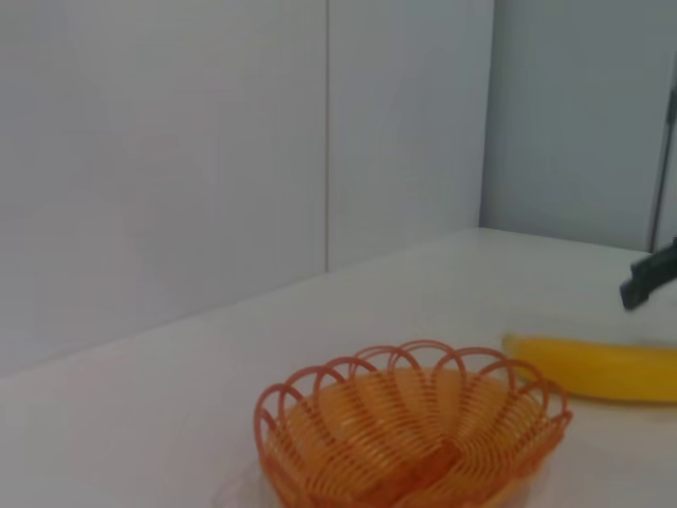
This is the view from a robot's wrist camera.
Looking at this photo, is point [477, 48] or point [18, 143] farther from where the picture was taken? Point [477, 48].
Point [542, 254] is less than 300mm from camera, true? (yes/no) No.
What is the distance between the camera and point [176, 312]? 562mm.
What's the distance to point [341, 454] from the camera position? 336mm.
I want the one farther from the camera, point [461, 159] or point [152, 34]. Point [461, 159].
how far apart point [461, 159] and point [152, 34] 515mm.
